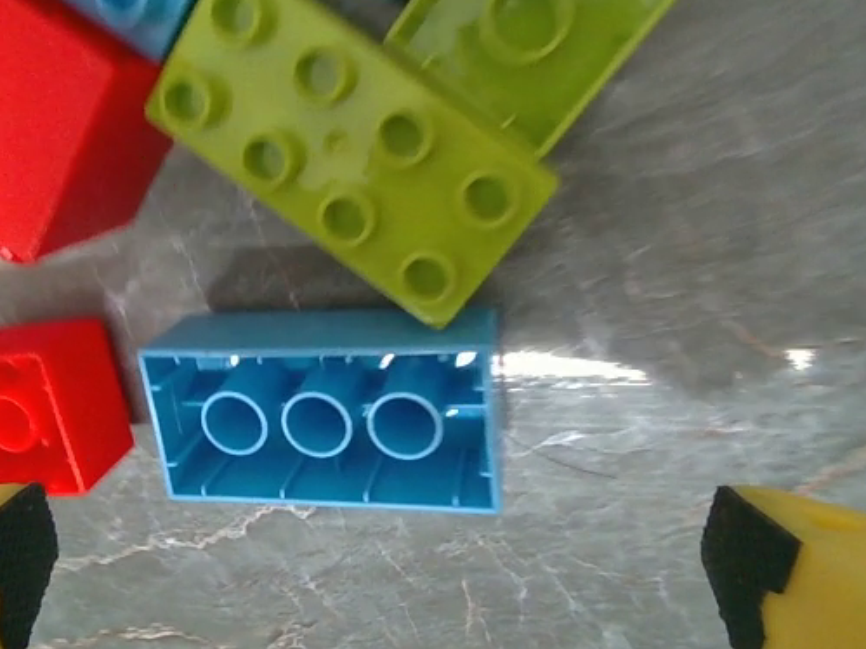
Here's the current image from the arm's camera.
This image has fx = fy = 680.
If detections are sorted by top-left-origin y in descending order, which comes first, the light blue brick at (320,406) or the stud-up lime green brick at (408,188)? Return JSON.
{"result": "the light blue brick"}
Scanning this photo from top to bottom, which of the stud-up lime green brick at (408,188) or the light blue brick at (320,406) do you reach last? Return JSON.
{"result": "the light blue brick"}
